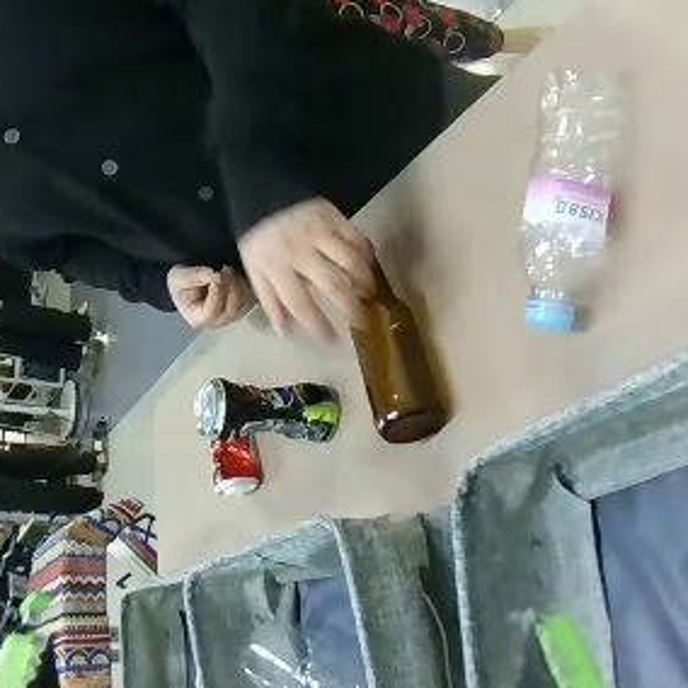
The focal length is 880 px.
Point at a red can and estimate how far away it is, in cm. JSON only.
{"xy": [238, 471], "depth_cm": 96.2}
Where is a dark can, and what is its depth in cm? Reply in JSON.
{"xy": [233, 410], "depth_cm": 81.1}
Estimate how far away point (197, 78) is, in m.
0.835
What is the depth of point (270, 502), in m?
0.948
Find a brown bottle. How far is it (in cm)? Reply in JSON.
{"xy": [396, 362], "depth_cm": 67.6}
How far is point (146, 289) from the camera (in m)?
1.016
